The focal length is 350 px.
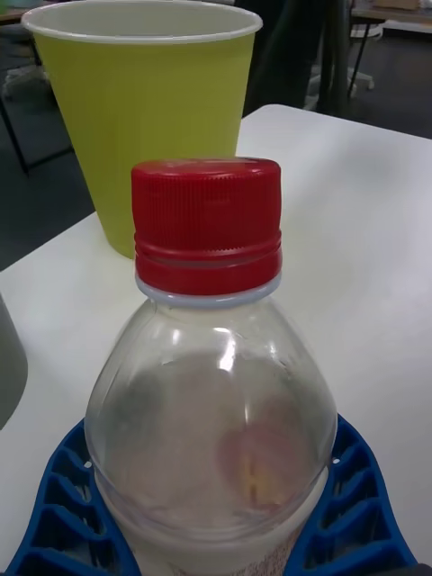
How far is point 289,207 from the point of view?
52.3cm

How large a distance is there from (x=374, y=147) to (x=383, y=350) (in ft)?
1.64

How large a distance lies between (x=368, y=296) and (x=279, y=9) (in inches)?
44.94

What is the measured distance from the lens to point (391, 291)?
0.41 meters

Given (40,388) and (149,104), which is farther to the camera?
(40,388)

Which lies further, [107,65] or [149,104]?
[149,104]

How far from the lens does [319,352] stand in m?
0.34

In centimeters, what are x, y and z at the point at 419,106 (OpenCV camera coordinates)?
(186.3, -166.3, 317.8)

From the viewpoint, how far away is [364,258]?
1.462ft

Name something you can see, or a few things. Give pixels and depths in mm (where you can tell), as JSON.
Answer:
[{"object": "white worktop", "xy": [360, 235], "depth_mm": 481}, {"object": "green bin", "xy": [143, 117], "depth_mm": 292}, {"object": "plastic bottle", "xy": [211, 395]}]

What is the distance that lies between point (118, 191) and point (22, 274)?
15.8cm

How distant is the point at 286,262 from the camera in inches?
17.20

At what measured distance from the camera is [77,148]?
13.87 inches

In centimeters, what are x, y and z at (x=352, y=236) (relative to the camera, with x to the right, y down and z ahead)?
(18.7, -7.3, 47.9)

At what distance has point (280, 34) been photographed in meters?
1.15

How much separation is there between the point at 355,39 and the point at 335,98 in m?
2.80

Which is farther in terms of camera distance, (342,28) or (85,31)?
(342,28)

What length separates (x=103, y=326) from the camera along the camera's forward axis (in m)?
0.36
